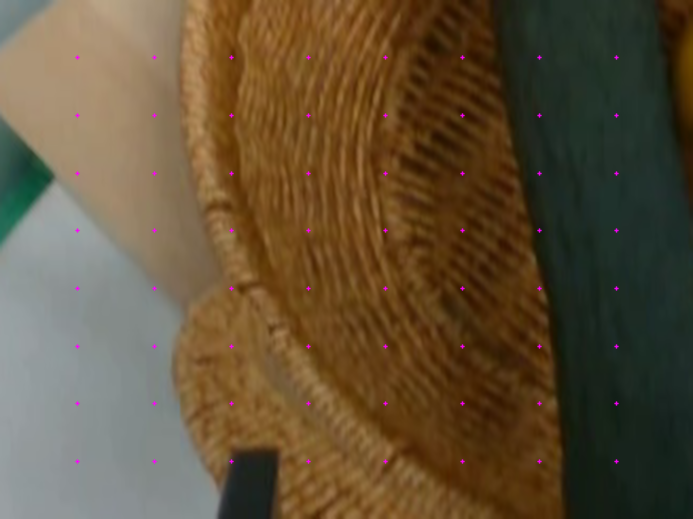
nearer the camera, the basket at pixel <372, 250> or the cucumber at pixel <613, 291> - the cucumber
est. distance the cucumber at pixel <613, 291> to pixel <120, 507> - 0.177 m
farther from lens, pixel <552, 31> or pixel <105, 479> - pixel <105, 479>
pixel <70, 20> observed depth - 0.412 m
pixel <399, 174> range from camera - 0.380 m
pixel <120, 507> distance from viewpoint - 0.378 m
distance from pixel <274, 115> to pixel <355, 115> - 0.029 m
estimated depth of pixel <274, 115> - 0.364 m
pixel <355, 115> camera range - 0.382 m
